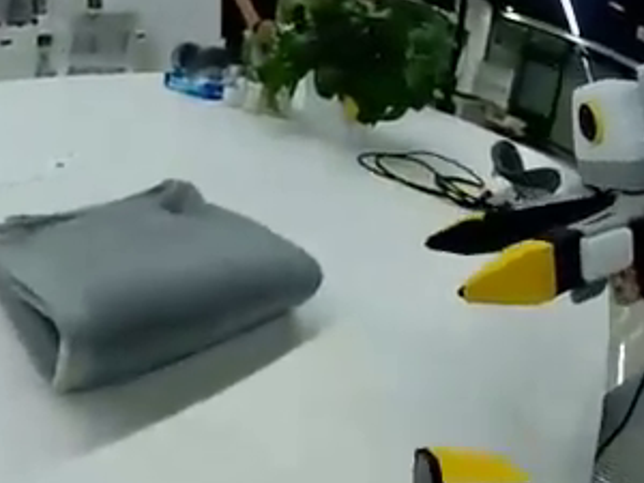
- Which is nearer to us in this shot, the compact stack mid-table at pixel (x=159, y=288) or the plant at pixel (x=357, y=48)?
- the compact stack mid-table
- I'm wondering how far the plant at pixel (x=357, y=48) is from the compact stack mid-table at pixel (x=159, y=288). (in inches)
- 24.9 in
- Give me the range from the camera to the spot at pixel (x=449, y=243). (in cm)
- 27.4 cm
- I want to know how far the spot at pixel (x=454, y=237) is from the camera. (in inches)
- 10.7 in
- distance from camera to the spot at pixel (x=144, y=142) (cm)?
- 59.6 cm
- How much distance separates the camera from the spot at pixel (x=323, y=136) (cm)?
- 86.4 cm
